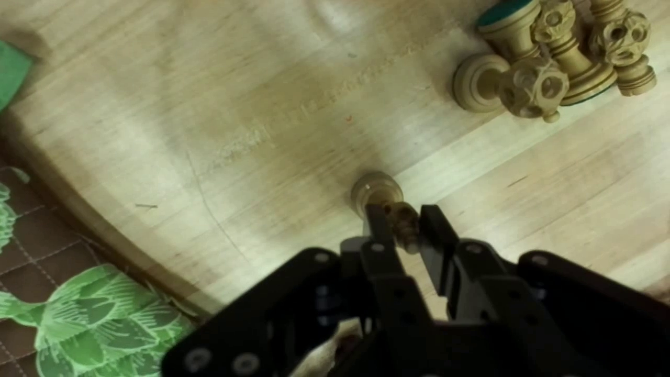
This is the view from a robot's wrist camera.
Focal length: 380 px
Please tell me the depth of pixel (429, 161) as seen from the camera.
Approximately 0.211 m.
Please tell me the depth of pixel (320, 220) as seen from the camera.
Approximately 0.214 m.
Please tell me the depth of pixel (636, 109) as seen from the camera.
Approximately 0.217 m.
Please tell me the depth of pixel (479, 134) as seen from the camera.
Approximately 0.210 m.
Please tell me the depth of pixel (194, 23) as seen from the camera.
Approximately 0.179 m.
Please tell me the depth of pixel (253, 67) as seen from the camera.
Approximately 0.187 m.
